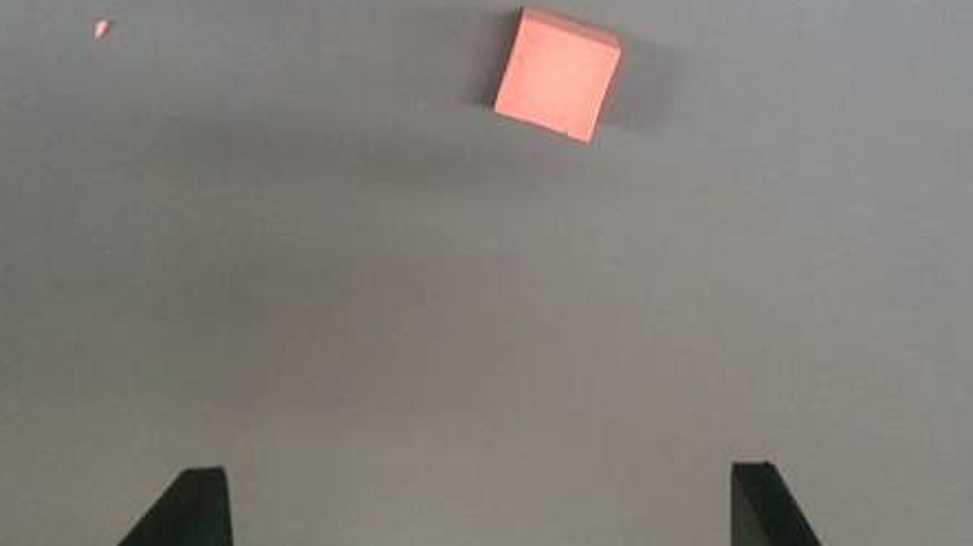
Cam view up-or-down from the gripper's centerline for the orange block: up
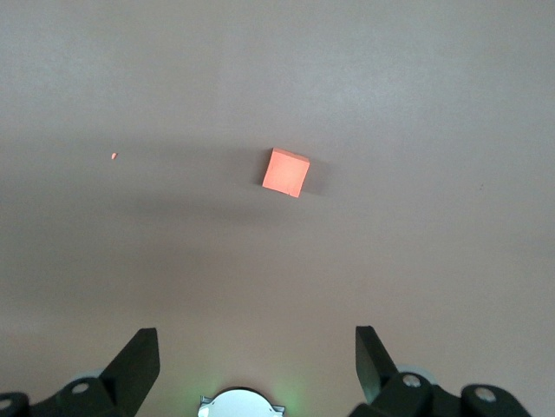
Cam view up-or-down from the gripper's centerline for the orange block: up
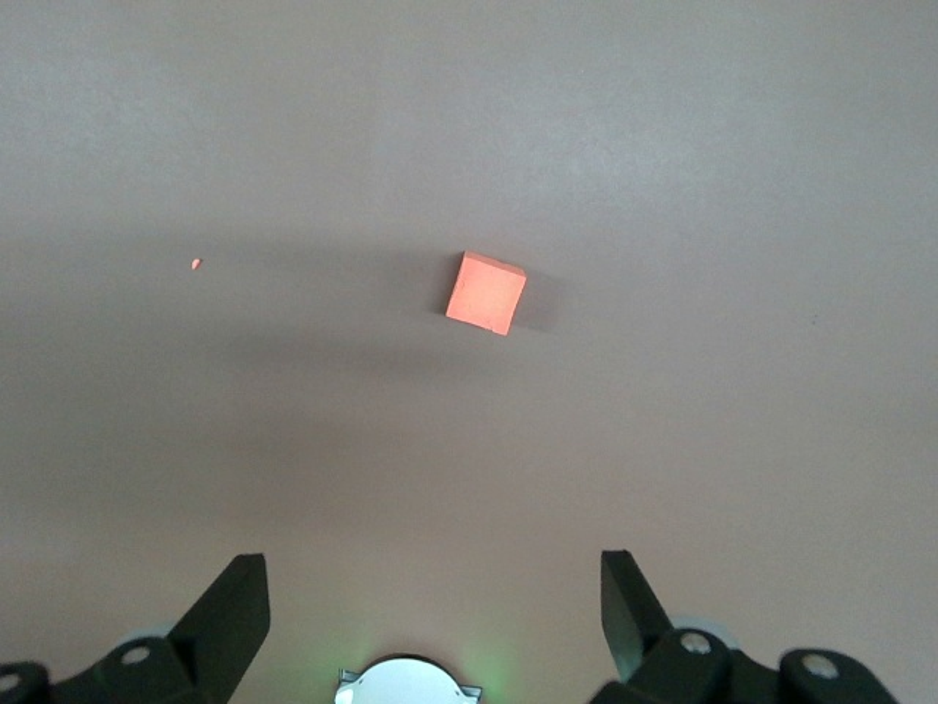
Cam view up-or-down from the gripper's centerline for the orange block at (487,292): up
